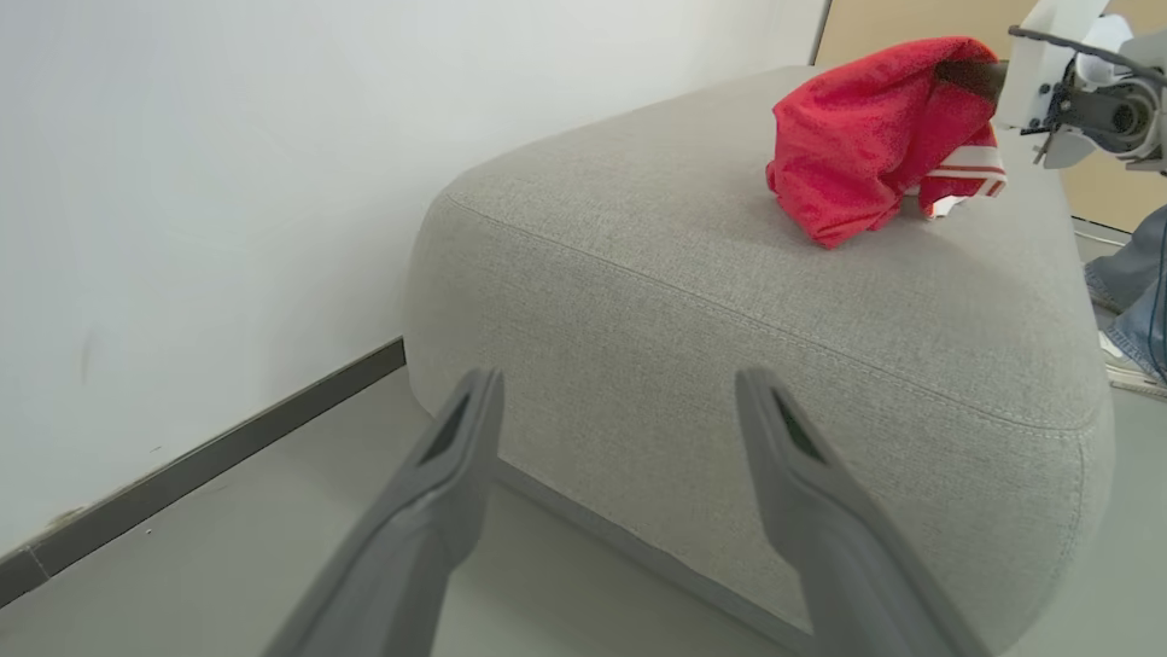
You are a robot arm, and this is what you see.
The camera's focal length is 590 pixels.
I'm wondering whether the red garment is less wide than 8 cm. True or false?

False

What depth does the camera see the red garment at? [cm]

39.9

